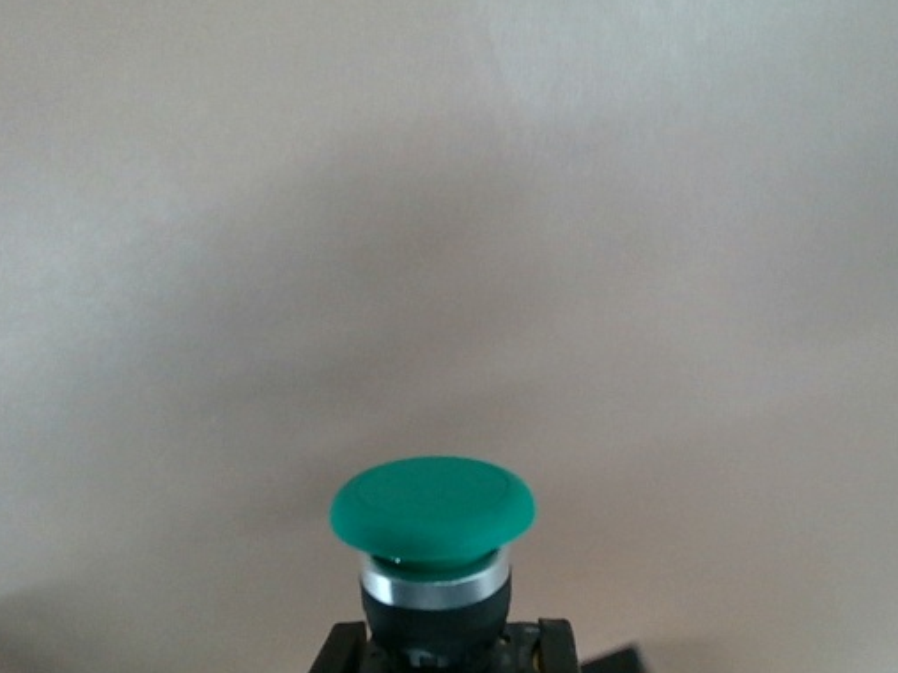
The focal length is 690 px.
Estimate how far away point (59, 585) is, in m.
0.426
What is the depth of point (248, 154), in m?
0.319
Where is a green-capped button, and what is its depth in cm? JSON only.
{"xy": [429, 514], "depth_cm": 12.4}
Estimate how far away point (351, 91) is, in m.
0.306
